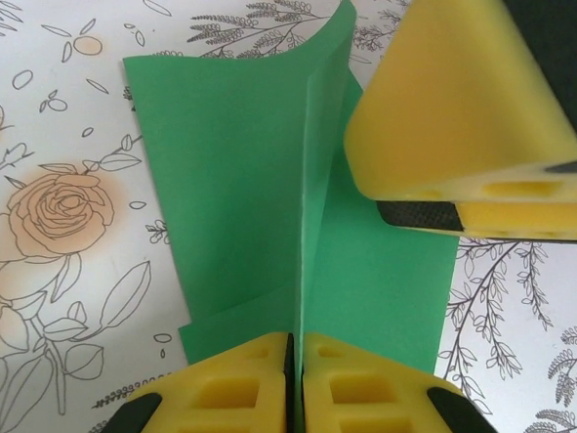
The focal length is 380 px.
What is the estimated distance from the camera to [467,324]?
0.137m

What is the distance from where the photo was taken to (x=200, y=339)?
0.105 metres

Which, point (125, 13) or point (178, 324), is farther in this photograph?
point (125, 13)

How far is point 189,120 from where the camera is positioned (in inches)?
5.18

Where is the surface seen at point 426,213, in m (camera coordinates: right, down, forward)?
(0.039, -0.001, 0.108)

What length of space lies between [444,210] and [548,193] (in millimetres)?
45

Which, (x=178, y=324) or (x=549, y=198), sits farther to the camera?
(x=178, y=324)

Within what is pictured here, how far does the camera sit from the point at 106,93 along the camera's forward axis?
0.129 metres

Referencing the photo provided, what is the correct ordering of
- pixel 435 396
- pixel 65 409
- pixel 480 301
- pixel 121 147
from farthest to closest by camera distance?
pixel 480 301 > pixel 121 147 > pixel 65 409 > pixel 435 396

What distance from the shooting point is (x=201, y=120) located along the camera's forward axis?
0.133 meters

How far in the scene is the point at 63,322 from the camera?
97mm

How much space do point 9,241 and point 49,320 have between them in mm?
24

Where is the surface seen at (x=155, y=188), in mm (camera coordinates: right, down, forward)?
(-42, -9, 120)

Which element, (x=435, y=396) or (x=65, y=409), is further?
(x=65, y=409)

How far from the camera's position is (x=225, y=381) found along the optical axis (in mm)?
72

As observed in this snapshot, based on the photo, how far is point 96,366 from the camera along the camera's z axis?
3.77 inches

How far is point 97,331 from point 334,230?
7.7 cm

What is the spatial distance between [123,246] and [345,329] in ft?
0.234

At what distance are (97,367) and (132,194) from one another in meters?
0.050

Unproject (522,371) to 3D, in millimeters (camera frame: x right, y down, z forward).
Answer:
(84, 56, 137)

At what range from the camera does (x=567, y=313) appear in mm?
156

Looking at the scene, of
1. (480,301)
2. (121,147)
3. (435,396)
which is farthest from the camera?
(480,301)

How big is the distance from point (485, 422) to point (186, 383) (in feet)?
0.159
